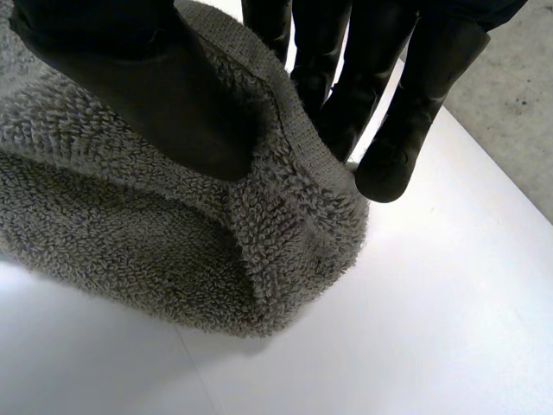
When the surface at [473, 235] and the surface at [136, 318] are compared by distance to the camera, the closer is the surface at [136, 318].
Between the surface at [182, 291] and the surface at [340, 380], the lens is nearest to the surface at [182, 291].
The surface at [515, 264] appears at a camera distance of 40.0 centimetres.
Looking at the surface at [441, 328] and the surface at [418, 216], the camera sits closer to the surface at [441, 328].
A straight line from the surface at [340, 380] to the surface at [136, 318] would be 15.4 centimetres long.
